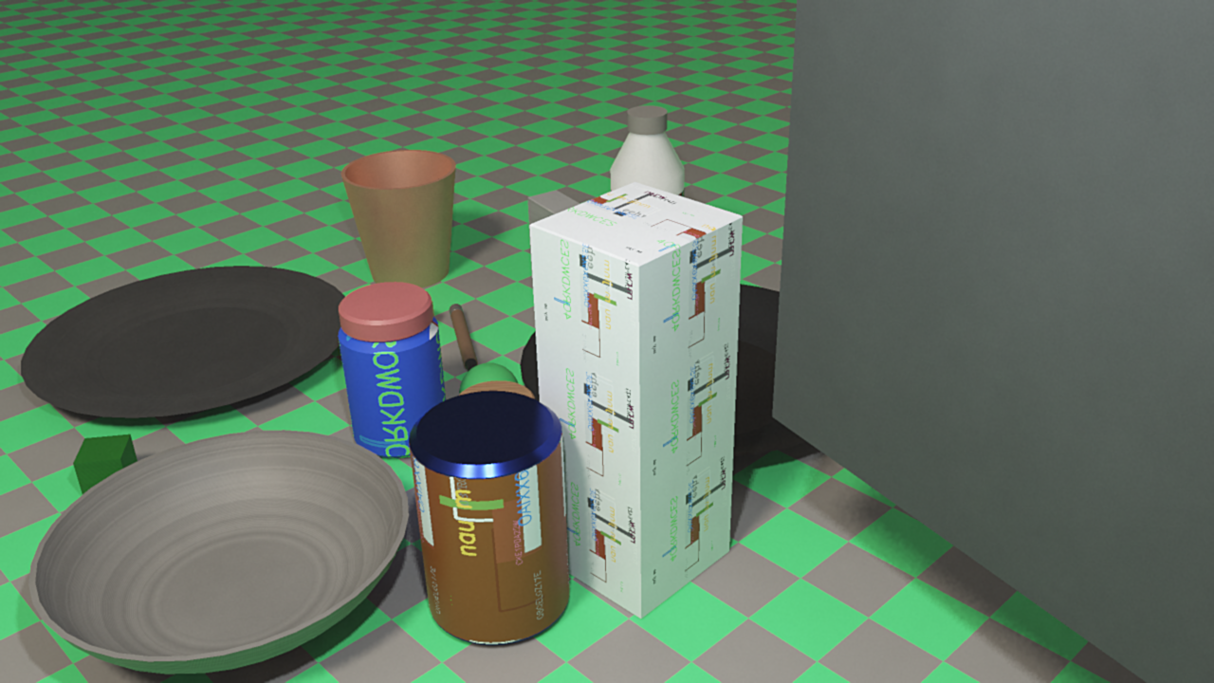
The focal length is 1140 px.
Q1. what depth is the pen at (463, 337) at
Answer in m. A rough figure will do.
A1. 0.84 metres

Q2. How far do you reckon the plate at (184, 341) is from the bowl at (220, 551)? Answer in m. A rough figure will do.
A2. 0.27 metres

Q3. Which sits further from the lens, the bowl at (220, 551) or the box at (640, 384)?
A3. the bowl

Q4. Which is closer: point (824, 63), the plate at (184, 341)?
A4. point (824, 63)

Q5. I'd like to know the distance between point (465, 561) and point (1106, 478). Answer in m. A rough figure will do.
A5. 0.29 metres

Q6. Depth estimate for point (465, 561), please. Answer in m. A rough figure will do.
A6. 0.55 metres

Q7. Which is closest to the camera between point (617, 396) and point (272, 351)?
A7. point (617, 396)

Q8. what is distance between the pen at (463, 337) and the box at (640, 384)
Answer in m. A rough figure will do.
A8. 0.34 metres

